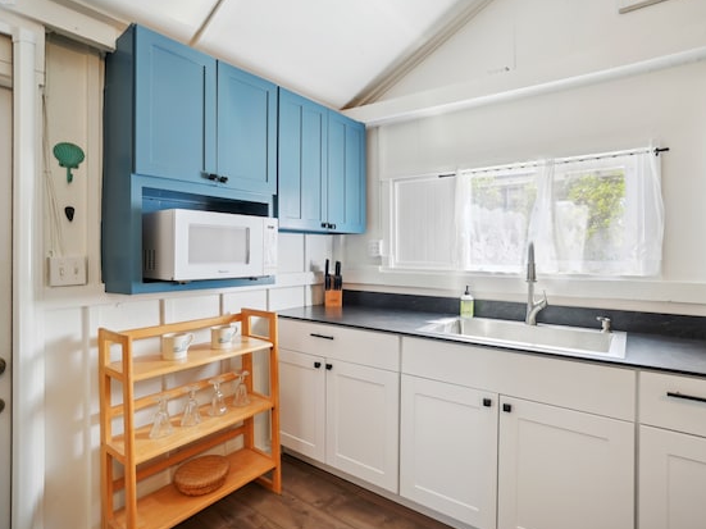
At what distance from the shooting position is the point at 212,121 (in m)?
1.86

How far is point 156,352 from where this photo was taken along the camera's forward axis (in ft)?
6.37

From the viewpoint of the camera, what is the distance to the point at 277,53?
217cm

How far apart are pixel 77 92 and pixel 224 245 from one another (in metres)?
0.87

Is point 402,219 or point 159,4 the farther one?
point 402,219

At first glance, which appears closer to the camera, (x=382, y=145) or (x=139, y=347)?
(x=139, y=347)

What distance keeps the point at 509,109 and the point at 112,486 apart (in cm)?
278

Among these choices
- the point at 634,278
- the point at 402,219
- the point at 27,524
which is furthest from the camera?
the point at 402,219

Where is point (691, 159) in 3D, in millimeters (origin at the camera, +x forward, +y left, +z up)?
(1733, -1616, 501)

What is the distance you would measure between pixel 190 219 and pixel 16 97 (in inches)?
29.2

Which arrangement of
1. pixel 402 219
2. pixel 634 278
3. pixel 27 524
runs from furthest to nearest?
1. pixel 402 219
2. pixel 634 278
3. pixel 27 524

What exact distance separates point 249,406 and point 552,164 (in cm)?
213

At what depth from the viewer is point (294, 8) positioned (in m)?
1.98

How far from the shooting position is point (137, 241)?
1.63 metres

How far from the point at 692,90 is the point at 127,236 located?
2630 millimetres

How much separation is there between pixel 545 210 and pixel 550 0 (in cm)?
116

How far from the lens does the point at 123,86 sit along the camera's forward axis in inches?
65.0

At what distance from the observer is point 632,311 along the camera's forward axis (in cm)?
185

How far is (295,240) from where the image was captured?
8.78 ft

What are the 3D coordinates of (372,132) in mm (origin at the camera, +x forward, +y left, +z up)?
(2829, -150, 976)

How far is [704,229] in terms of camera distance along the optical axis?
171 cm

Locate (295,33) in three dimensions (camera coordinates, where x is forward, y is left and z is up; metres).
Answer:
(2.11, 0.31, 1.25)
